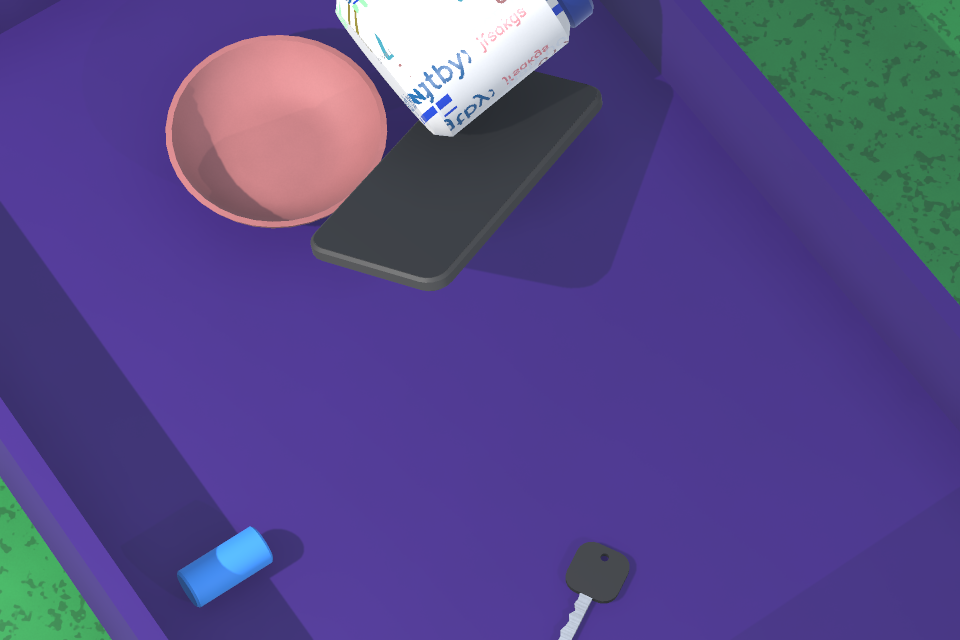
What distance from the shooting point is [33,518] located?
1465mm

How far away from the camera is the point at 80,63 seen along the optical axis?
5.211 ft

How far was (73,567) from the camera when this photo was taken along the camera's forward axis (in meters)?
1.434

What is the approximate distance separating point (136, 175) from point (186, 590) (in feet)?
0.743

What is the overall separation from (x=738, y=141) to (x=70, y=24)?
345 millimetres

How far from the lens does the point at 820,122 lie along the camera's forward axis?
158.4 cm

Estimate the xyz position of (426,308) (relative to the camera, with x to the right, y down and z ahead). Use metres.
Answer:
(-0.026, -0.006, 1.530)

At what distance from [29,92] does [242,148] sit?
113 mm

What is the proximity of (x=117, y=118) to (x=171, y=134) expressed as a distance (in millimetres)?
47

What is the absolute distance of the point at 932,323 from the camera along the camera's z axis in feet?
4.804

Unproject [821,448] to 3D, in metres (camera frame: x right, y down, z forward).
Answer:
(0.163, 0.061, 1.500)

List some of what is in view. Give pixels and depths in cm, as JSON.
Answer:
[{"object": "key", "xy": [593, 580], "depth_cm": 146.4}, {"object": "cylinder", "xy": [225, 566], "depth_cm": 144.7}]

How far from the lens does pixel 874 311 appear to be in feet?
4.975

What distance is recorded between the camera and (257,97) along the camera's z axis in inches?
62.00

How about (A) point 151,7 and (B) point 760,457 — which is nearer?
(B) point 760,457

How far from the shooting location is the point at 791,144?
1495 millimetres
